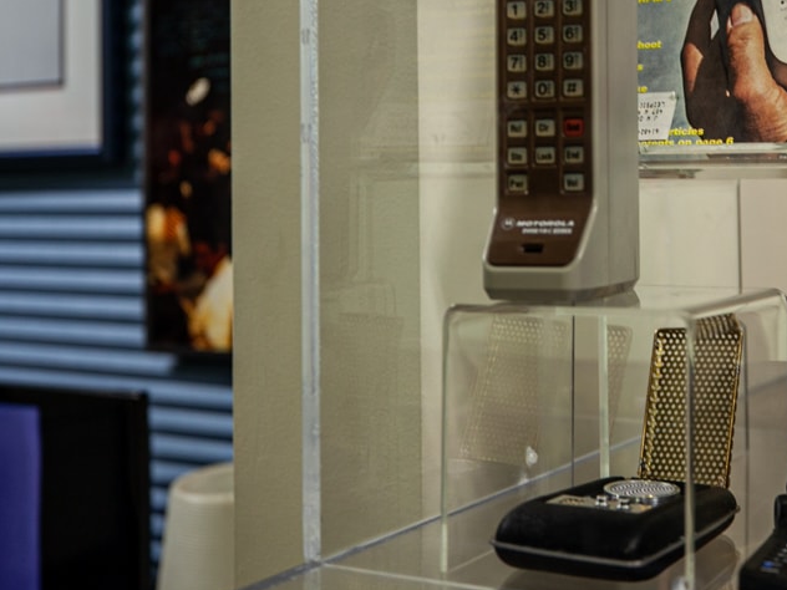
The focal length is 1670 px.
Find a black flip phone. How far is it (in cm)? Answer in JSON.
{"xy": [610, 527], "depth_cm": 78.1}
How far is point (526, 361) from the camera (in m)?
0.886
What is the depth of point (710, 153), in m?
0.919
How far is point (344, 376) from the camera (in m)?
0.927
